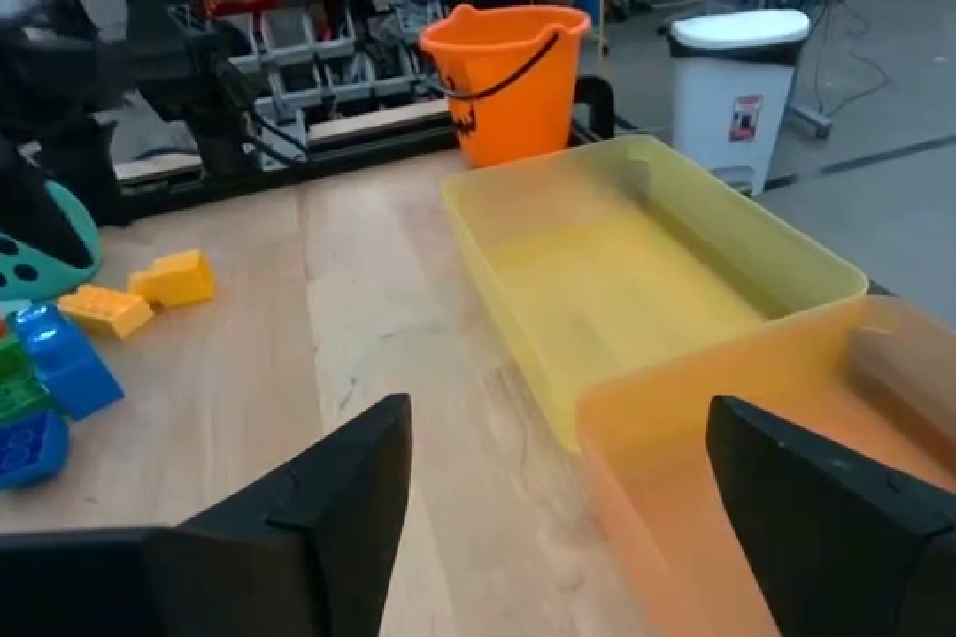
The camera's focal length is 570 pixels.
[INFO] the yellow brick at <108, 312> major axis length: 7 cm
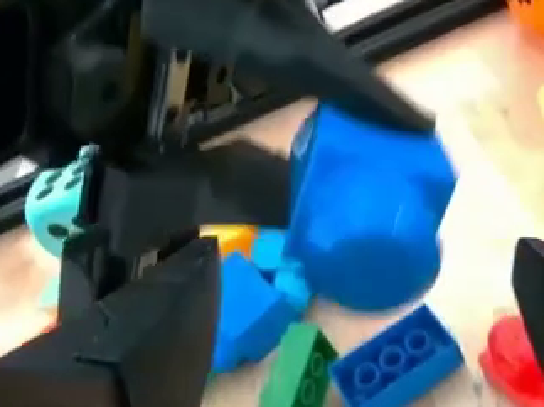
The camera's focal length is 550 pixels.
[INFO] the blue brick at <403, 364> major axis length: 6 cm
